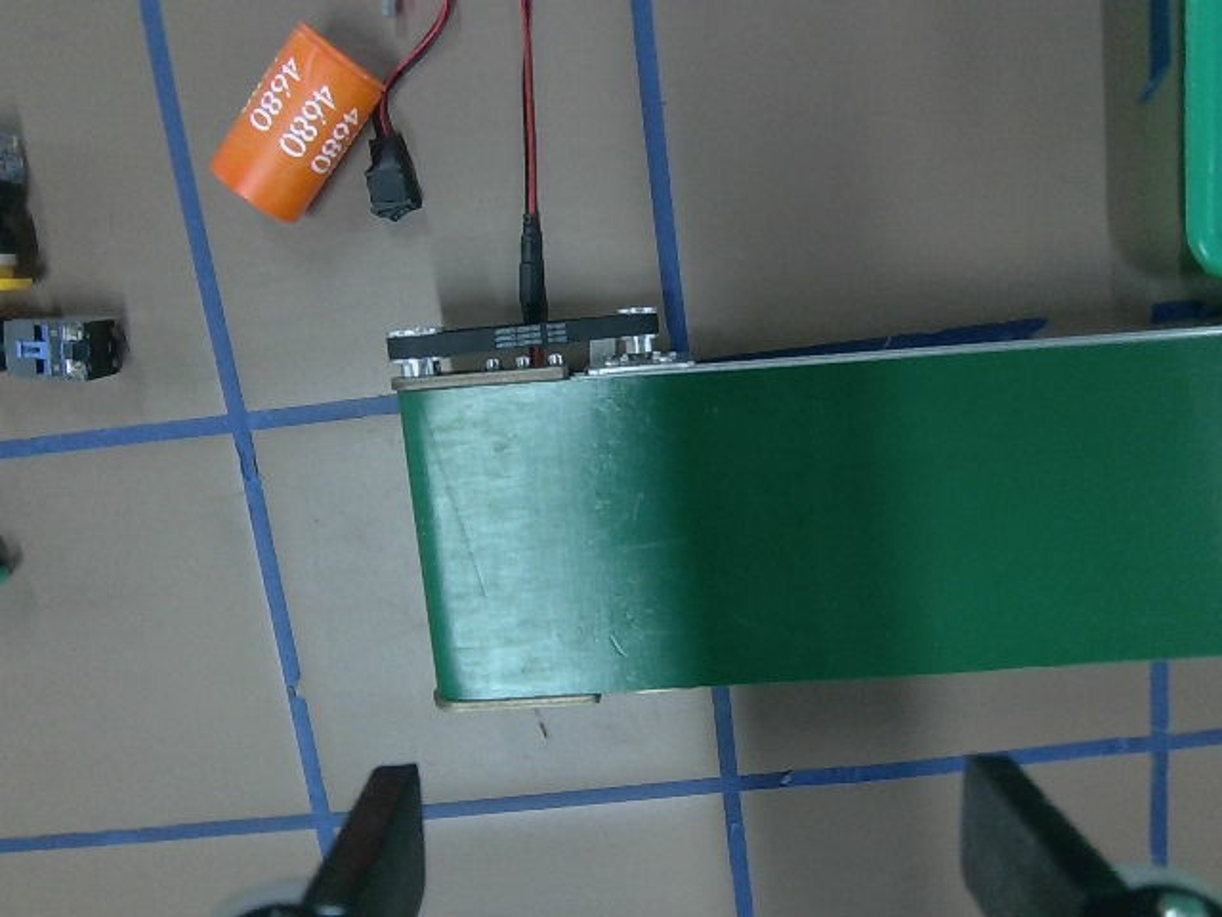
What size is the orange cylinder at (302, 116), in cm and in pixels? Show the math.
Actual span: about 7.9 cm
Edges: (248, 199), (343, 56)
Span in the image = sqrt((343 - 248)^2 + (199 - 56)^2) = 172 px
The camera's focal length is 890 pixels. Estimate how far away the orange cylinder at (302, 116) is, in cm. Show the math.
Depth = focal length * actual span / span in the image = 890 * 7.9 / 172 = 40.9 cm
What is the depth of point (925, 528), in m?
0.400
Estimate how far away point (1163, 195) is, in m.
0.436
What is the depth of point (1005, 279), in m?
0.449
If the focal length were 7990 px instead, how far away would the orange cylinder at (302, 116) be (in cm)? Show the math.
Depth = focal length * actual span / span in the image = 7990 * 7.9 / 172 = 367.0 cm
